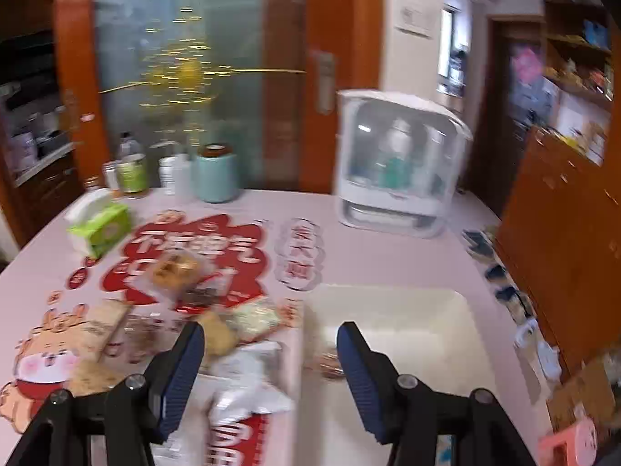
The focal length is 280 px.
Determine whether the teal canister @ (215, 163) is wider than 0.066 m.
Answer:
Yes.
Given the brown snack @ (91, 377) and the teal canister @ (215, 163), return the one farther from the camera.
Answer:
The teal canister.
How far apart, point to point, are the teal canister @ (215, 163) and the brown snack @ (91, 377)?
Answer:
51.6 cm.
